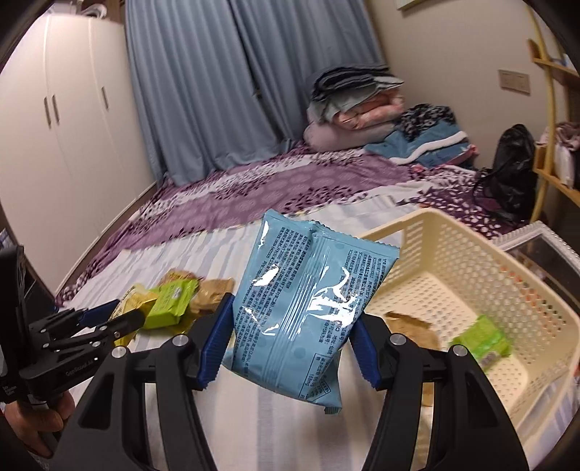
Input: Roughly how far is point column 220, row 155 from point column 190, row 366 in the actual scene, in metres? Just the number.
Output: 1.622
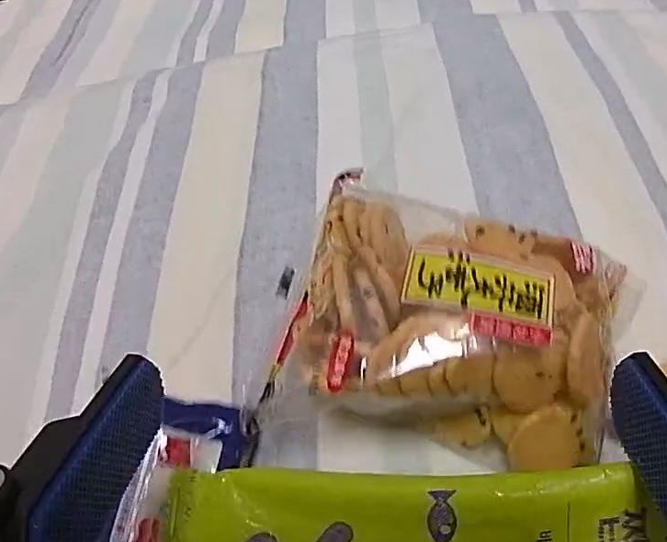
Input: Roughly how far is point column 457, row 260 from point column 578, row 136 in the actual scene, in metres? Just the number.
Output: 0.110
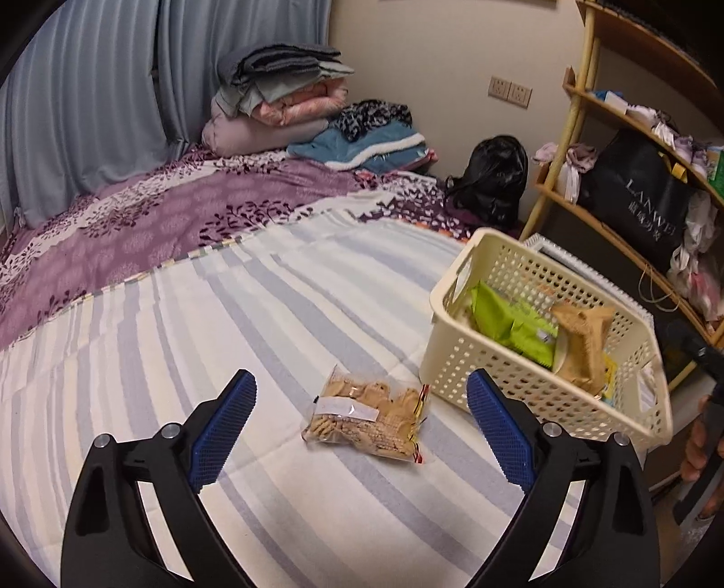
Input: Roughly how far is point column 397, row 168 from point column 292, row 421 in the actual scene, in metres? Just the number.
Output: 1.062
